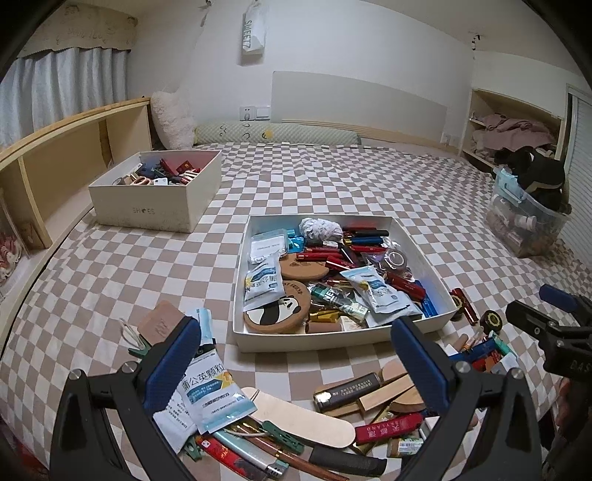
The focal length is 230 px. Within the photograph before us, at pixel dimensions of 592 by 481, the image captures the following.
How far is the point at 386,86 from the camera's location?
1002 millimetres

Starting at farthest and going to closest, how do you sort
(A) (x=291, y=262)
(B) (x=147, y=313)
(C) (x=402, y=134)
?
1. (C) (x=402, y=134)
2. (A) (x=291, y=262)
3. (B) (x=147, y=313)

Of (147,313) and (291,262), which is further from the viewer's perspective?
(291,262)

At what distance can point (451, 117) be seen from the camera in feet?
3.616

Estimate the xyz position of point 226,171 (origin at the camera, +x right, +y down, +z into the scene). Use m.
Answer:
(-0.236, -0.288, 0.738)

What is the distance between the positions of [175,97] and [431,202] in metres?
1.173

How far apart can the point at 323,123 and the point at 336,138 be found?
0.526ft

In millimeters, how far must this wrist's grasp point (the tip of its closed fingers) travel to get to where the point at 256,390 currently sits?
147

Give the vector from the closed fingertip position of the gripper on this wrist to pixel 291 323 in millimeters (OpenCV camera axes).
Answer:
(-3, 49, 138)

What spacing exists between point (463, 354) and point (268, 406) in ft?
0.863

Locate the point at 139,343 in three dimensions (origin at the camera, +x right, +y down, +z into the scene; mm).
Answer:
(-206, 119, 235)

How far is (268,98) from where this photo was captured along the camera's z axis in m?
1.030

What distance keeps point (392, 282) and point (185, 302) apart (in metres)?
0.323

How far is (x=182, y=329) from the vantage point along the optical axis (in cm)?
9.1

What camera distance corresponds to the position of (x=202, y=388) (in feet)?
0.647

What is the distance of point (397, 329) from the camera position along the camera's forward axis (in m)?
0.100

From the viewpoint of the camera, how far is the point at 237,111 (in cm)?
105.6

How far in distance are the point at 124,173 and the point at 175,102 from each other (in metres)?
0.533

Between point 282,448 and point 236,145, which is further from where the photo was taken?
point 236,145

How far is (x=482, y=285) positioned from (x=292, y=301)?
1.347 feet

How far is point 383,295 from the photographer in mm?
303

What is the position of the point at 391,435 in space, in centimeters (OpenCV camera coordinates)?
(10.2, 19.1, 16.6)

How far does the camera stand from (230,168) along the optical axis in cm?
76.5

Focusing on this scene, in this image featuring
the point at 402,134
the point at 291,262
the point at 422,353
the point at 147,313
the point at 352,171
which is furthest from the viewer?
the point at 402,134

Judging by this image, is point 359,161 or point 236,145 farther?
point 236,145

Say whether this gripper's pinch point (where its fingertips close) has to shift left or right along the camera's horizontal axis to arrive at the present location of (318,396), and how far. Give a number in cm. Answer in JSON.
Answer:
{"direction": "right", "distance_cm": 2.7}

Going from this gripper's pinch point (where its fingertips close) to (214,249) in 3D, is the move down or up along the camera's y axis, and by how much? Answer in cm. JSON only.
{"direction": "up", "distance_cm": 4.4}
